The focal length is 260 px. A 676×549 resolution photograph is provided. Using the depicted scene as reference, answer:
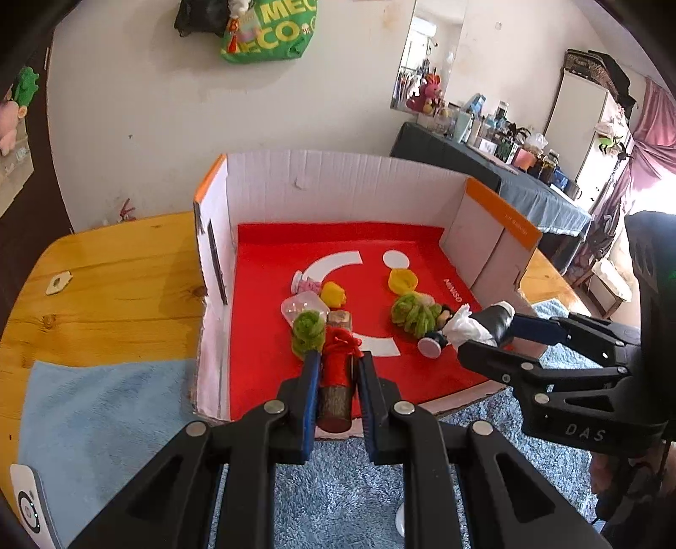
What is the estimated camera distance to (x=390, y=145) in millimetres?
1180

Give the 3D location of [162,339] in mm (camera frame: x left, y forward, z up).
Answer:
(156, 188, -41)

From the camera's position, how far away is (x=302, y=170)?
0.774 feet

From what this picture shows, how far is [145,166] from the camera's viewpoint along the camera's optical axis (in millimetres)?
849

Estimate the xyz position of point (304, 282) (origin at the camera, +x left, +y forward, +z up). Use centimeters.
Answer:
(3.0, 22.8, 1.0)

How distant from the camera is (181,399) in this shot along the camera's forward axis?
6.02 inches

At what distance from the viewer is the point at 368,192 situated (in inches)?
10.57

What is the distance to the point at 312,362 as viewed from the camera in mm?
103

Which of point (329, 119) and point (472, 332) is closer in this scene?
point (472, 332)

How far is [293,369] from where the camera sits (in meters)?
0.184

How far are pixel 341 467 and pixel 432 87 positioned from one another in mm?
1432

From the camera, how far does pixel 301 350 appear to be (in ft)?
0.580

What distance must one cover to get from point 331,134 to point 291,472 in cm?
126.6

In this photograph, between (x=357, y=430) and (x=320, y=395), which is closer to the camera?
(x=320, y=395)

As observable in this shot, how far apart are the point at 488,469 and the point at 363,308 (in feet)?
0.639

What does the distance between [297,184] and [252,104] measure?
3.191ft

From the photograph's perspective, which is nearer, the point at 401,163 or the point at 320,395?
the point at 320,395

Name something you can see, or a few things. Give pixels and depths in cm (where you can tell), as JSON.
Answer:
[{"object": "small white scrap", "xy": [58, 283]}, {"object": "grey-blue fluffy mat", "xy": [338, 486], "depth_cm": 13.4}, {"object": "pale blue cloth", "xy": [106, 406]}]
